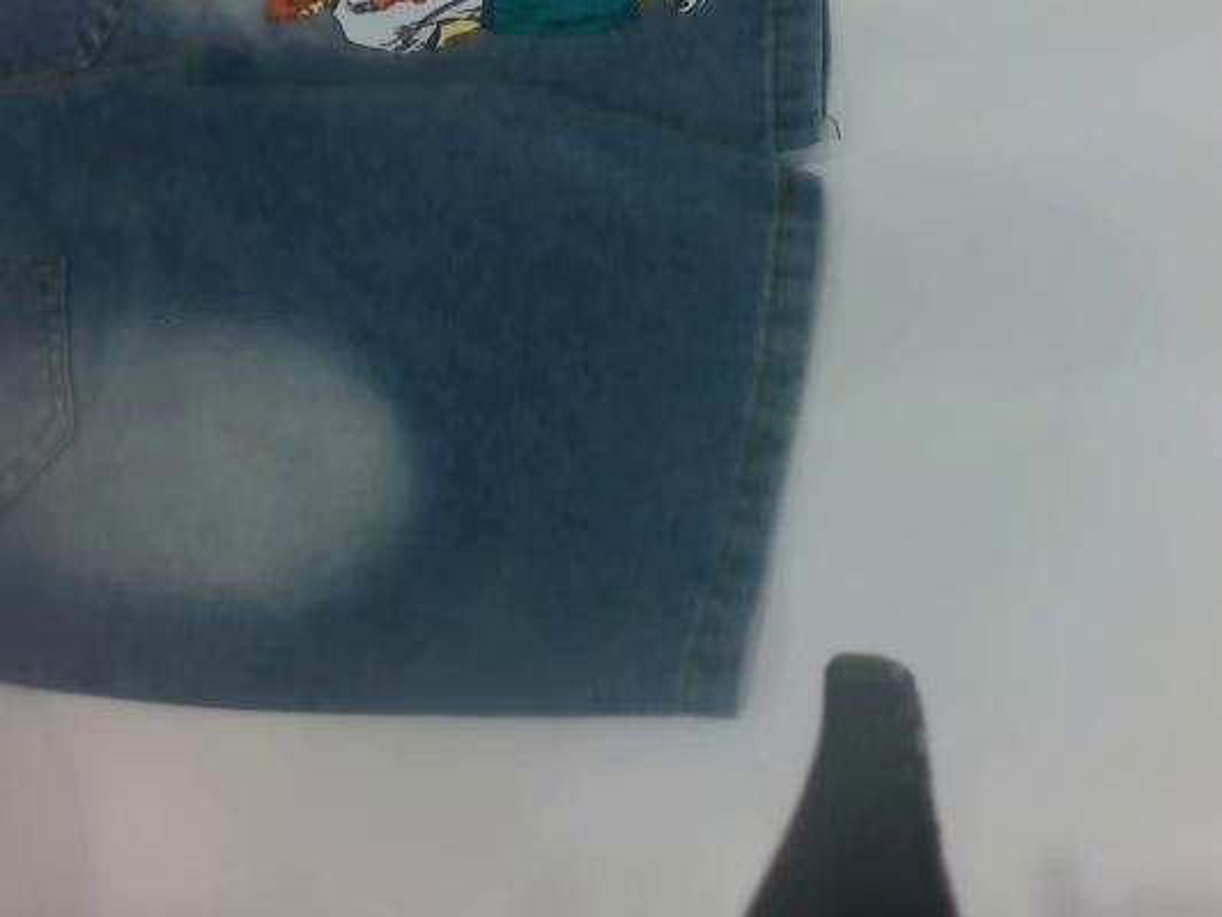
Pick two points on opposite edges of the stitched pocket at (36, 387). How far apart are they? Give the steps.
Physical span ~ 8.1 cm
Edges: (36, 260), (36, 476)
Apparent span = 476 - 260 = 216 px
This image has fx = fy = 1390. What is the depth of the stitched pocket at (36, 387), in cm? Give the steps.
Depth = focal length * physical span / apparent span = 1390 * 8.1 / 216 = 52.1 cm
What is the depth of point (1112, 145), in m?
0.469
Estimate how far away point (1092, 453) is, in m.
0.437
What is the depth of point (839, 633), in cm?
42.9
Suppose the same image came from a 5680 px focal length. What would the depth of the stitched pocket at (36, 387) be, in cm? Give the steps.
Depth = focal length * physical span / apparent span = 5680 * 8.1 / 216 = 213.0 cm
